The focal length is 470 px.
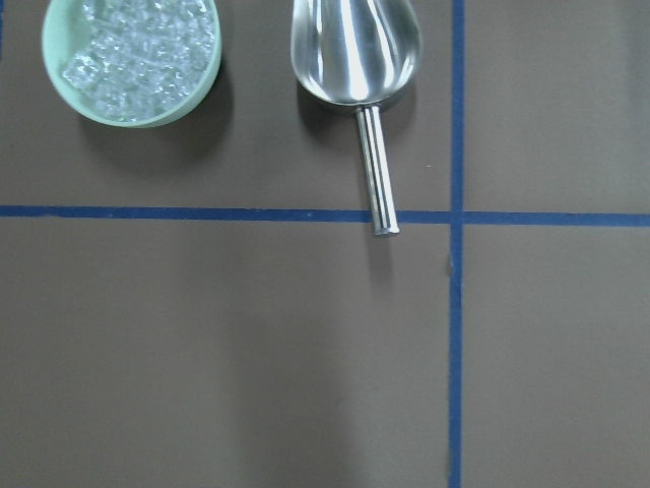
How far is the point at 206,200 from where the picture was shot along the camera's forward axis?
39.1 cm

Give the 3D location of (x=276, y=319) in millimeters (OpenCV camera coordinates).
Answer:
(-40, 63, 383)

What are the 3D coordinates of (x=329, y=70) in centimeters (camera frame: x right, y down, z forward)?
(0.3, -13.1, 35.9)

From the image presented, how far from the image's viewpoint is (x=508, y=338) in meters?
0.37

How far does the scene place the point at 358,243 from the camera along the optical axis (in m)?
0.38

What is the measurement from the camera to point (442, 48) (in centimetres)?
38.1

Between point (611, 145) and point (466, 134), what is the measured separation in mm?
112

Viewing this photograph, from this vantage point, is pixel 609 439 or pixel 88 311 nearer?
pixel 609 439

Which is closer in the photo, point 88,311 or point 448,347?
point 448,347

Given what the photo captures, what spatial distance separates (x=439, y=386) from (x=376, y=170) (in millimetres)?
178

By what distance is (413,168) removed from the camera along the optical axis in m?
0.38

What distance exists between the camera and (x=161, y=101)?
0.36 metres

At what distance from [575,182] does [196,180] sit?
1.001ft

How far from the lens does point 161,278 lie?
39.2cm

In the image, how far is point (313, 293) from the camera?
0.38 meters

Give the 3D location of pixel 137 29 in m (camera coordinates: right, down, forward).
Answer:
(-0.147, -0.165, 0.364)

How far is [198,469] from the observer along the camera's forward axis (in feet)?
1.26

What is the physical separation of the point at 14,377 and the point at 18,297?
0.224 feet

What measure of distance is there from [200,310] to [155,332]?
0.04m

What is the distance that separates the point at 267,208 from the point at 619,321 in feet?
0.95

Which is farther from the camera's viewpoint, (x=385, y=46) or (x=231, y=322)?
(x=231, y=322)
